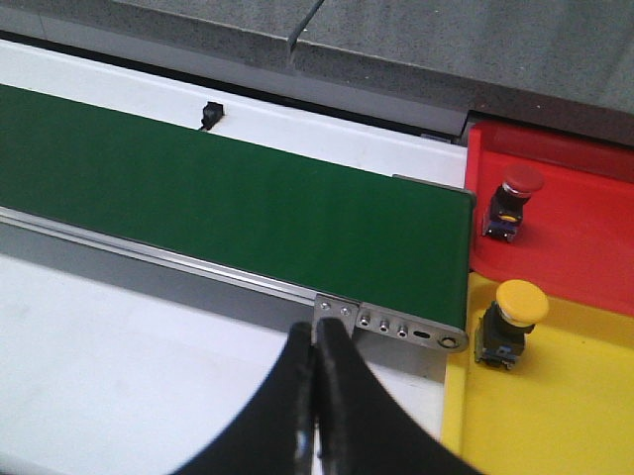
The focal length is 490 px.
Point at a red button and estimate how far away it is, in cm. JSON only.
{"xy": [522, 177], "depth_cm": 45.8}
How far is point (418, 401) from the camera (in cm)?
38.2
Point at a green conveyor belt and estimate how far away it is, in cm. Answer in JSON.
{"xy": [329, 228], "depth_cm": 40.8}
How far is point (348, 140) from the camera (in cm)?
60.8
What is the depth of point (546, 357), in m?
0.41
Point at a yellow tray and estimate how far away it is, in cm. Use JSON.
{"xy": [556, 415], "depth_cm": 38.0}
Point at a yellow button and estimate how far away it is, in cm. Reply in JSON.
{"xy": [522, 302], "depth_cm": 35.7}
